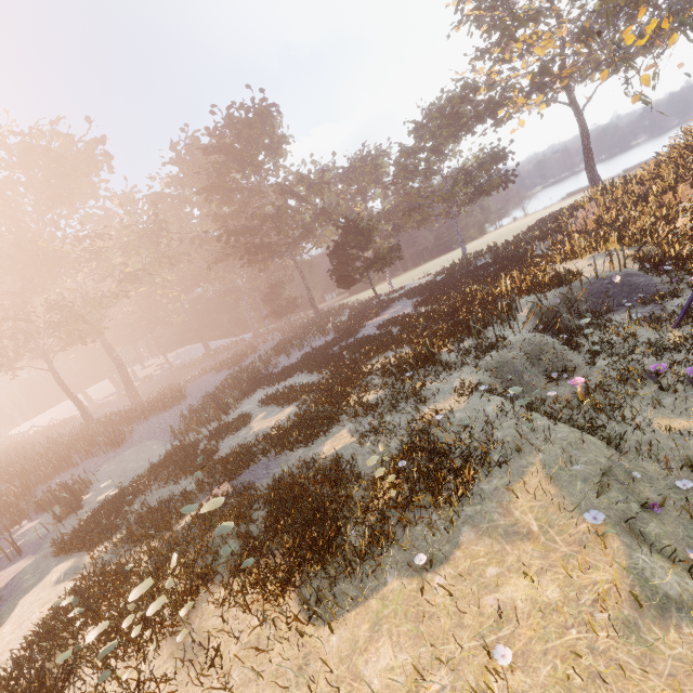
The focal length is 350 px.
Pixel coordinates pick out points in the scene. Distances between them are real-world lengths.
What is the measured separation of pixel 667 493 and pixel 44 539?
2204 centimetres

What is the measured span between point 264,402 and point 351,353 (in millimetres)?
5938

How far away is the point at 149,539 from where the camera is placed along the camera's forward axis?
10.6 metres

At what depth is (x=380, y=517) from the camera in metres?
7.15

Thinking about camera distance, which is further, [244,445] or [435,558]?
[244,445]

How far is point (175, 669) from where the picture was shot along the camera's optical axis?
6.00m

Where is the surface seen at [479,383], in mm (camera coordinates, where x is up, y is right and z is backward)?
(-1165, 4136, -10805)

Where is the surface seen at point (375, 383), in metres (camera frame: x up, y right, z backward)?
(-1.59, 1.22, -14.76)

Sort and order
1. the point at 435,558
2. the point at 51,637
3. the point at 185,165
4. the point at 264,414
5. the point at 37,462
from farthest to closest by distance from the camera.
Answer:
1. the point at 185,165
2. the point at 37,462
3. the point at 264,414
4. the point at 51,637
5. the point at 435,558

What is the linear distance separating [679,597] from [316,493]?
6.78 meters

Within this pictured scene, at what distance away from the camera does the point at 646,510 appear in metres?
5.78

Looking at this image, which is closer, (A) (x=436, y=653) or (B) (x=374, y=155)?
(A) (x=436, y=653)

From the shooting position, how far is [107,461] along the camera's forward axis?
2542 centimetres

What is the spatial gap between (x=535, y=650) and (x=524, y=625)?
11.3 inches

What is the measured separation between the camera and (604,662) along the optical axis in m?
3.89

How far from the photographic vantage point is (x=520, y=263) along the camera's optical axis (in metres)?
23.4

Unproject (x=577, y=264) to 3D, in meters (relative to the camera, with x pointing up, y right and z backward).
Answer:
(4.38, 12.38, -18.56)

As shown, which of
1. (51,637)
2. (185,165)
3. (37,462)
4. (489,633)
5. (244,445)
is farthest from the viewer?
(185,165)

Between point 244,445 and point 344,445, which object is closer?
point 344,445

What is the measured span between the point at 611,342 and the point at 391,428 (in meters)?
7.92

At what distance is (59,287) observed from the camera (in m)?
38.5

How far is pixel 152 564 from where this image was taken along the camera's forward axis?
9211 mm

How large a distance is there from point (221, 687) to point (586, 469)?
715 centimetres
